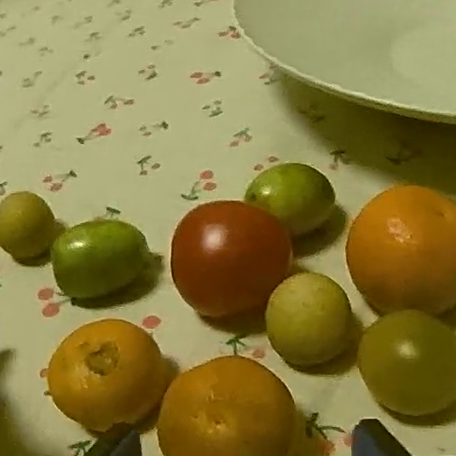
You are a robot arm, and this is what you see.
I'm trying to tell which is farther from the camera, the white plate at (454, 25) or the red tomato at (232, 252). white plate
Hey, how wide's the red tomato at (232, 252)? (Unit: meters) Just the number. 0.038
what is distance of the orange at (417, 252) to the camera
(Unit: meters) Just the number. 0.178
